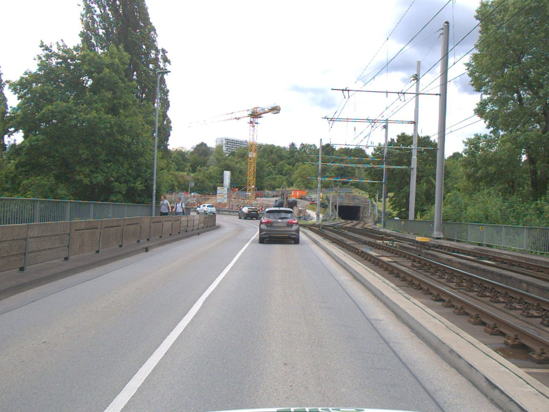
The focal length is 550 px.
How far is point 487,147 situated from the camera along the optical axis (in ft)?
180

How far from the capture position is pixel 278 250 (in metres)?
20.0

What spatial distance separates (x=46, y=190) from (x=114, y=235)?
55.1ft

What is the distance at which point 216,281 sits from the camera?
36.7 feet

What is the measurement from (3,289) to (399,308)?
6.02 m

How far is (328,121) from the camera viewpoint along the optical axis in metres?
42.8

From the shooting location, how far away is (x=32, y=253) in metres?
10.5

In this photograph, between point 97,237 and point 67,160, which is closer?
point 97,237

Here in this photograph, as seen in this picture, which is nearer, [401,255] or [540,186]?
[401,255]

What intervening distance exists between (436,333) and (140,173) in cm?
2735

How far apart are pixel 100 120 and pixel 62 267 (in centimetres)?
1963

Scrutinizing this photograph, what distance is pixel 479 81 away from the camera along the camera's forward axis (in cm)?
6266

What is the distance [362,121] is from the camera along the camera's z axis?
43.3m

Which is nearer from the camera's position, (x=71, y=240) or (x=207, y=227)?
(x=71, y=240)

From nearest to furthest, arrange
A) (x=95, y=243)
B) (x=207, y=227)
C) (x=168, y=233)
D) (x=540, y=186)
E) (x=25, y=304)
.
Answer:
(x=25, y=304) < (x=95, y=243) < (x=168, y=233) < (x=207, y=227) < (x=540, y=186)

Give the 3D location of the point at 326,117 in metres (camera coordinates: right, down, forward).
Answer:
(4.08, -6.55, 42.93)

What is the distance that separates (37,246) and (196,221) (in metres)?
20.7

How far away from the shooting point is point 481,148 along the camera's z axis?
55.3m

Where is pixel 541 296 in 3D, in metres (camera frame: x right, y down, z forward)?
(5.15, 1.66, 10.51)

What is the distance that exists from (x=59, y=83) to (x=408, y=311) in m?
30.1

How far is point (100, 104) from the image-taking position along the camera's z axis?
98.1 feet

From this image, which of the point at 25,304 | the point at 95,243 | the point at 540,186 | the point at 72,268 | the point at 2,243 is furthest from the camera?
the point at 540,186

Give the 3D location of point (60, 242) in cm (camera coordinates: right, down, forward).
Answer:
(-448, 73, 1175)
